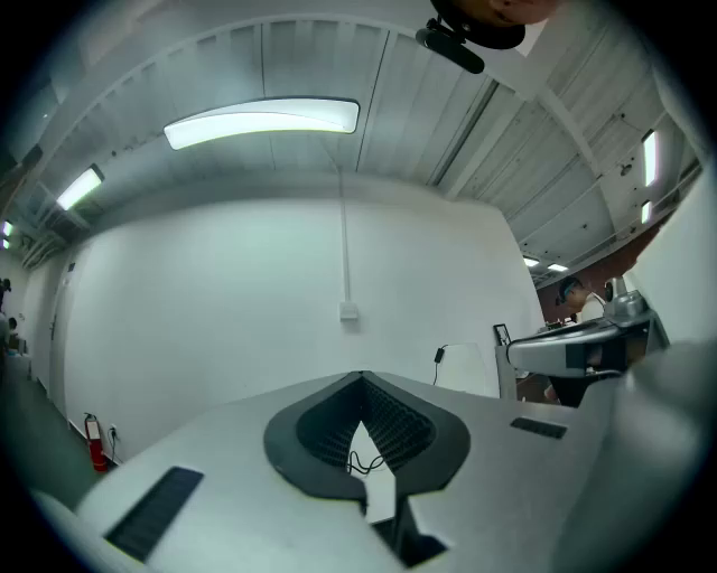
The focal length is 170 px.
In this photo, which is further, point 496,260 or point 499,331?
point 496,260

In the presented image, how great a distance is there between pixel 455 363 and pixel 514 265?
4.759ft

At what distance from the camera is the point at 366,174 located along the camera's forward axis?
1332 mm

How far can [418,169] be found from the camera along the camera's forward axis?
1306 millimetres

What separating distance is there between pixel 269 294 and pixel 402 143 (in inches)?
57.53

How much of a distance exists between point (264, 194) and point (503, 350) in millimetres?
2093

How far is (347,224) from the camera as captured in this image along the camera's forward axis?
108.8 centimetres

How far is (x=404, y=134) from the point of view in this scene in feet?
3.31

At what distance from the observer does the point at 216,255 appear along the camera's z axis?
86.2cm

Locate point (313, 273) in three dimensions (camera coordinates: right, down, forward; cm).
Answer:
(-25.9, -7.7, 92.6)

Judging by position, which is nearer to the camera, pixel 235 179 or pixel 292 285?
pixel 292 285

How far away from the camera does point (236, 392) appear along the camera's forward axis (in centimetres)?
64.4

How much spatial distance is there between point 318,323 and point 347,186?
3.533 feet

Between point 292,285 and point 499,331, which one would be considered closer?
point 292,285

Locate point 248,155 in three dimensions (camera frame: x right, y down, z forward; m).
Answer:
(-0.911, -1.089, 1.024)

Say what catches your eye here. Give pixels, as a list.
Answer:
- cord [366,470]

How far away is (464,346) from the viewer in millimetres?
584

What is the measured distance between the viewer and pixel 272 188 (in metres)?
1.11
